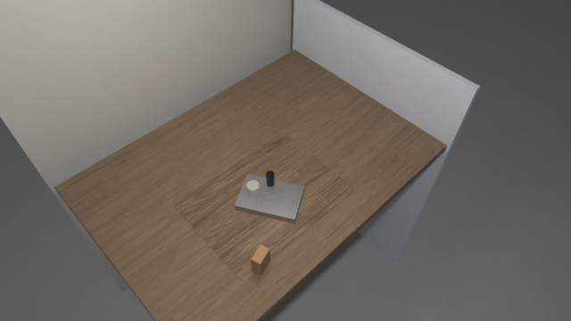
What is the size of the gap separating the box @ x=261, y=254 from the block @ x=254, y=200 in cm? 11.7
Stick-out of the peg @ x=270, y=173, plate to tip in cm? 4.5
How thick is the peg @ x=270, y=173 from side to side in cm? 2.4
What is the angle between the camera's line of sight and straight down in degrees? 40
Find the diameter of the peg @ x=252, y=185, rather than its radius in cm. 3.5
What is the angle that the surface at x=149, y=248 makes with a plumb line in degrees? 90
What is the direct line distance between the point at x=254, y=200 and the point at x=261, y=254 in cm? 19.6
